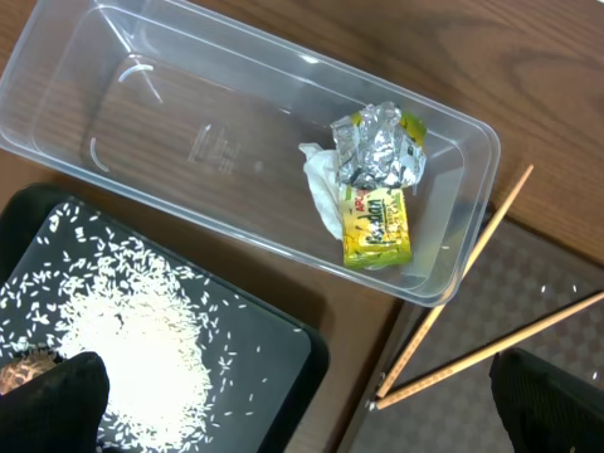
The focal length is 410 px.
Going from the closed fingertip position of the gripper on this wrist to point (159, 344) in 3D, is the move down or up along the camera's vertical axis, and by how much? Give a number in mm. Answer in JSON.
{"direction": "down", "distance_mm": 63}

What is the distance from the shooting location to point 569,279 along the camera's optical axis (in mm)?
374

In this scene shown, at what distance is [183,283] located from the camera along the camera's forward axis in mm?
343

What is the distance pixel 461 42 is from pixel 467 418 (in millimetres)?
346

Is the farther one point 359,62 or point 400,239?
point 359,62

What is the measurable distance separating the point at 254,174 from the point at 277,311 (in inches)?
4.69

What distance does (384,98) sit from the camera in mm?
288

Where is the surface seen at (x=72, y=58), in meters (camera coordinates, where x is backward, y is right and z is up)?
(-0.296, -0.168, 0.123)

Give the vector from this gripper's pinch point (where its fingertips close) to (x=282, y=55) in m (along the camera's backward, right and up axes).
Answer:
(-0.189, -0.012, 0.152)

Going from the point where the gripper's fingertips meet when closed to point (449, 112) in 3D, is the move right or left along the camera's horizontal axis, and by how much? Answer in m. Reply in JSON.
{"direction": "right", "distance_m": 0.102}

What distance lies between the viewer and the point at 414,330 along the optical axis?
353 millimetres

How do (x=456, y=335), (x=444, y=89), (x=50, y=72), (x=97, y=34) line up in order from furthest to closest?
(x=444, y=89), (x=456, y=335), (x=97, y=34), (x=50, y=72)

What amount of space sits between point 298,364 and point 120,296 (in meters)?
0.160

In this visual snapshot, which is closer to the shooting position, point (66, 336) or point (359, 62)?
point (66, 336)

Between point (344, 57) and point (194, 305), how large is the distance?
10.22 inches

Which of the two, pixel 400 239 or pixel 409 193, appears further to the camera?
pixel 409 193

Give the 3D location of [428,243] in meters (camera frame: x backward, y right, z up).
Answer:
(-0.324, 0.100, -0.013)

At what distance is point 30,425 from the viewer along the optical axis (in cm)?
6.9

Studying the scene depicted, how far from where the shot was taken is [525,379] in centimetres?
8.4

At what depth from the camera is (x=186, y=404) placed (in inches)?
13.20

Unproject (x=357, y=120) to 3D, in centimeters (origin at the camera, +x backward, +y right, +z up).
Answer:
(-29.1, 4.0, 7.5)

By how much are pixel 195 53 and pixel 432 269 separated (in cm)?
25.1

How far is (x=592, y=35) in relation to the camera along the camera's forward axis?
0.403 m

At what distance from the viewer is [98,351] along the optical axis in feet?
1.088

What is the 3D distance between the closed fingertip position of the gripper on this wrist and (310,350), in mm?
263

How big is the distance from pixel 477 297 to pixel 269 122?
0.241 m

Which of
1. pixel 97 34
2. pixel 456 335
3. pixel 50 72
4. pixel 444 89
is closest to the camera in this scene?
pixel 50 72
